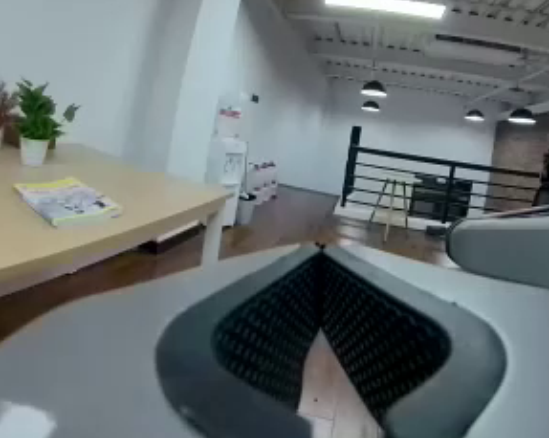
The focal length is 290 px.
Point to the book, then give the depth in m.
[69, 199], 0.70 m

